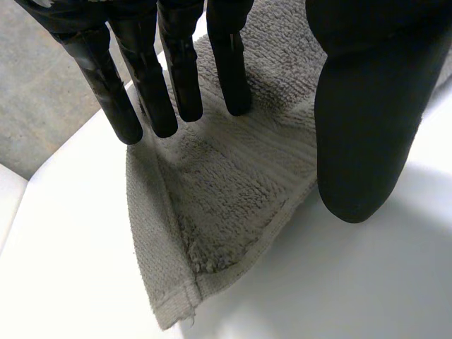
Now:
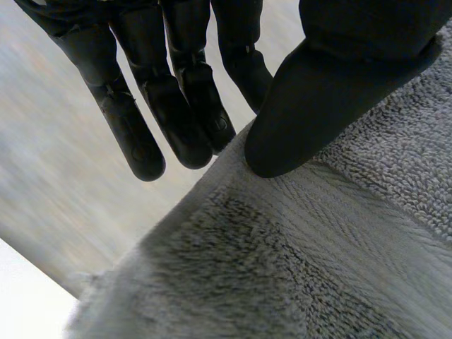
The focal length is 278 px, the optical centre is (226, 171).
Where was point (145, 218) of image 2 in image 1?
[57, 82]
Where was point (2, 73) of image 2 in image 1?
out of view
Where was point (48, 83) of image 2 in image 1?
out of view
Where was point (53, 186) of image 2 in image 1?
out of view
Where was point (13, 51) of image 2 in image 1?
out of view
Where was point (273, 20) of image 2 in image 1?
out of view
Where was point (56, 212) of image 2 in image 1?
out of view
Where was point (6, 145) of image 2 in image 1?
out of view
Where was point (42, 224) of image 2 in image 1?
out of view
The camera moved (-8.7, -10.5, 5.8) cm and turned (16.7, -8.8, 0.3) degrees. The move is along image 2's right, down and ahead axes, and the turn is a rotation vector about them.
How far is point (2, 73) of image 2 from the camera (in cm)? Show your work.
Same point in image 1: out of view, so can't triangulate
Depth by eye ≈ 48.7 cm
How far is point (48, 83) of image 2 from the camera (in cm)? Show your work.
Same point in image 1: out of view, so can't triangulate
Depth by eye ≈ 51.0 cm
